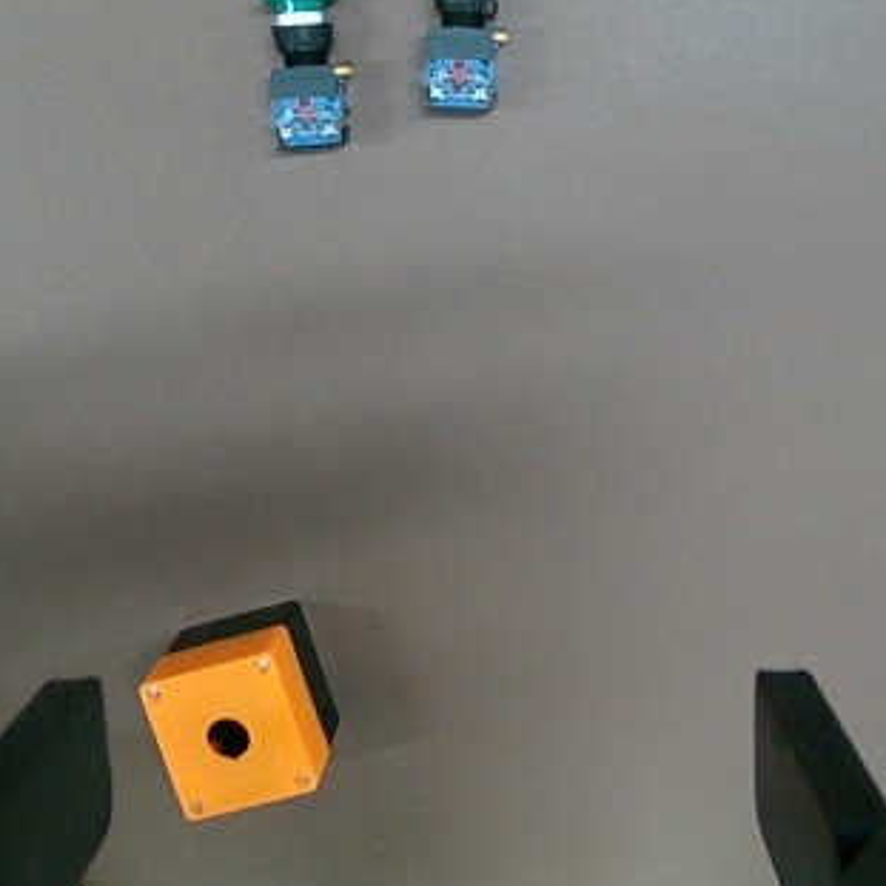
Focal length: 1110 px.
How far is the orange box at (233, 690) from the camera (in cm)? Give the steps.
Physical size ≈ 9.9 cm
Endpoints: (210, 622), (271, 803)
Apparent size = √((271 − 210)² + (803 − 622)²) = 191 px
Distance from the camera = focal length × physical size ÷ apparent size = 1110 × 9.9 ÷ 191 = 57.5 cm
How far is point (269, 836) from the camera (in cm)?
62.9
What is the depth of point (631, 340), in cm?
57.6
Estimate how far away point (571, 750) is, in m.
0.61
